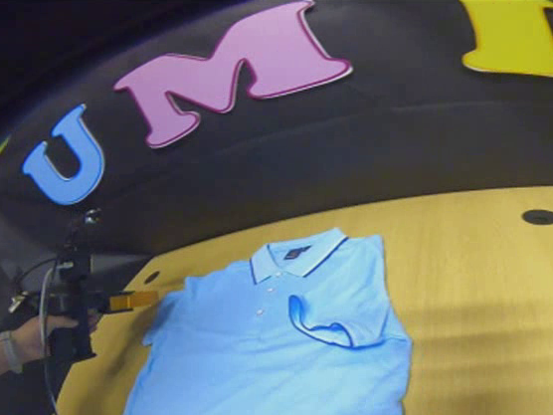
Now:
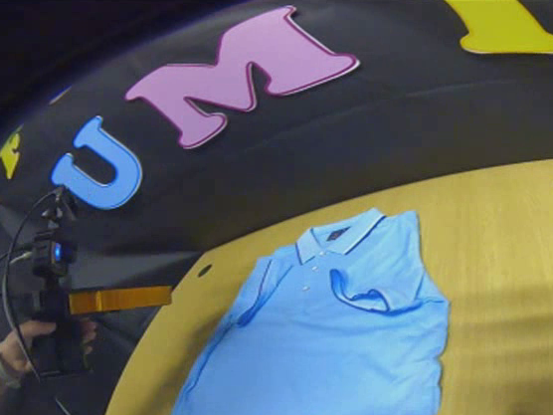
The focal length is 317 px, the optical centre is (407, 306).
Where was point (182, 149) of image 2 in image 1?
[148, 148]
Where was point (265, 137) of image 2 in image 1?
[235, 142]
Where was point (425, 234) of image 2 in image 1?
[389, 262]
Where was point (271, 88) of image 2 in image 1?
[253, 89]
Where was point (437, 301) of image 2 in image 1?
[400, 339]
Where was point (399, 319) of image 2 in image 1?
[360, 356]
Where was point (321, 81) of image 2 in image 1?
[306, 86]
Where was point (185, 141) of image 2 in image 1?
[152, 140]
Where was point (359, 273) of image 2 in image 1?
[319, 300]
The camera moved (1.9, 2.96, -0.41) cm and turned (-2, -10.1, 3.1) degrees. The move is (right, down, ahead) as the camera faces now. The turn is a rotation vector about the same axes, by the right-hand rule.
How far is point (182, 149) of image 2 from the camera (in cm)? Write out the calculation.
In image 1: (148, 148)
Lens distortion: too large to triangulate
Estimated depth ~ 44.8 cm
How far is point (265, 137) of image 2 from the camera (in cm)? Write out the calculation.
In image 1: (235, 142)
Lens distortion: too large to triangulate
Estimated depth ~ 47.1 cm
